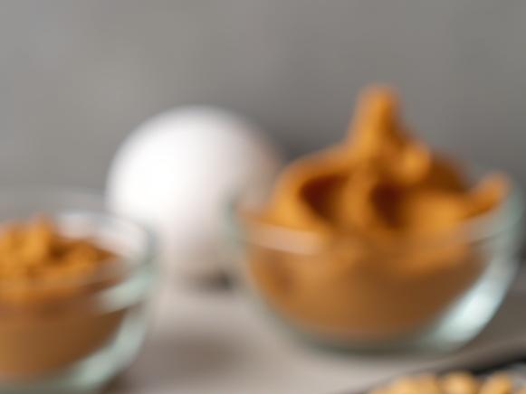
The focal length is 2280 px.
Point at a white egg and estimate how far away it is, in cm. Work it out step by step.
Location: (190, 181)
Edges: (162, 266), (225, 110)
Span in pixels = sqrt((225 - 162)**2 + (266 - 110)**2) = 168 px
Physical span ~ 4.8 cm
Distance from the camera = focal length * physical span / span in pixels = 2280 * 4.8 / 168 = 65.1 cm
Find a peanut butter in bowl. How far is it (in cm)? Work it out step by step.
Location: (377, 234)
Edges: (243, 254), (519, 215)
Span in pixels = sqrt((519 - 243)**2 + (254 - 215)**2) = 279 px
Physical span ~ 7.4 cm
Distance from the camera = focal length * physical span / span in pixels = 2280 * 7.4 / 279 = 60.5 cm
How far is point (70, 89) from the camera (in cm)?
66.8
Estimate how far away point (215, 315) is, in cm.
65.4
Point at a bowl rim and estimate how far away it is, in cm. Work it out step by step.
Location: (320, 243)
Edges: (234, 235), (523, 219)
Span in pixels = sqrt((523 - 234)**2 + (235 - 219)**2) = 289 px
Physical span ~ 7.7 cm
Distance from the camera = focal length * physical span / span in pixels = 2280 * 7.7 / 289 = 60.7 cm
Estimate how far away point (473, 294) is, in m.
0.62
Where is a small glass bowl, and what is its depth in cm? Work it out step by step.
Location: (379, 278)
Edges: (237, 270), (510, 281)
Span in pixels = sqrt((510 - 237)**2 + (281 - 270)**2) = 273 px
Physical span ~ 7.2 cm
Distance from the camera = focal length * physical span / span in pixels = 2280 * 7.2 / 273 = 60.1 cm
